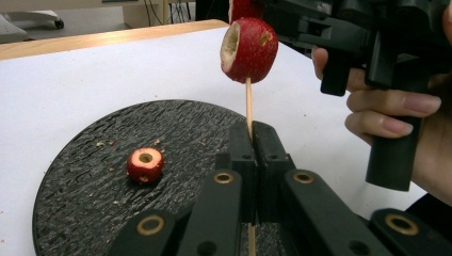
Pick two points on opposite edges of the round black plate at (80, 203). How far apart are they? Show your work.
Actual size ≈ 19.8 cm
Opposite edges: (33, 227), (230, 111)
Apparent size = √((230 − 33)² + (227 − 111)²) = 229 px
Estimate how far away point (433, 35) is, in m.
0.12
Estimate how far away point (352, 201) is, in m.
0.24
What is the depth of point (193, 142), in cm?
24.3
